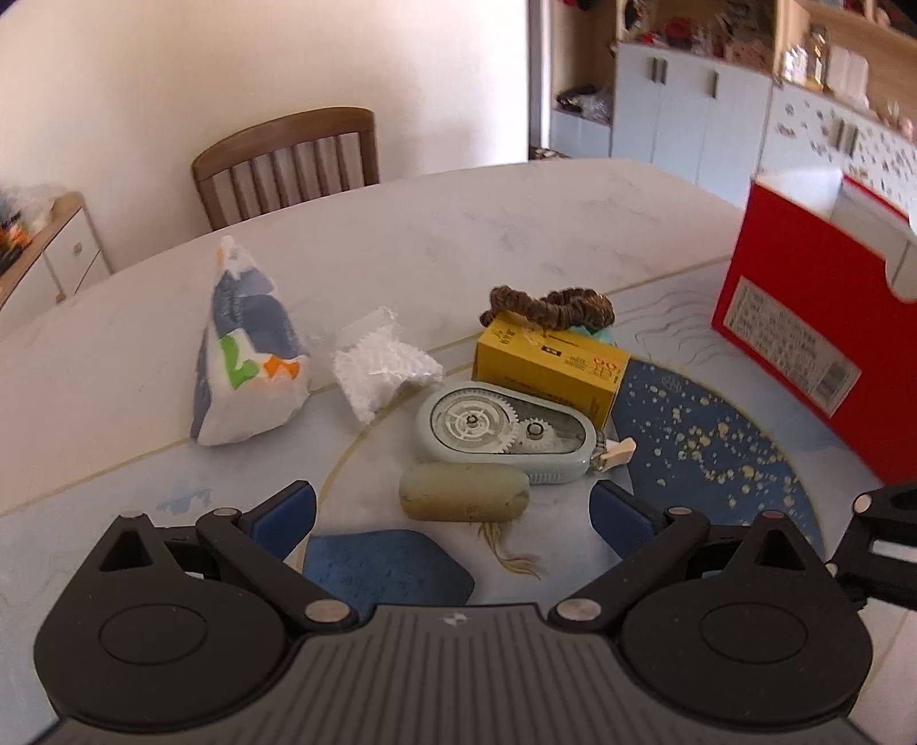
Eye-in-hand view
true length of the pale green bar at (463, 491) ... 5.1 cm
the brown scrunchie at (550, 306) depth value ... 20.3 cm
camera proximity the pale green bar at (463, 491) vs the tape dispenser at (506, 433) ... The pale green bar
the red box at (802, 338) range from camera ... 19.1 cm
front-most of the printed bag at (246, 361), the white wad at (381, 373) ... The printed bag
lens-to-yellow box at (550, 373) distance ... 19.2 cm
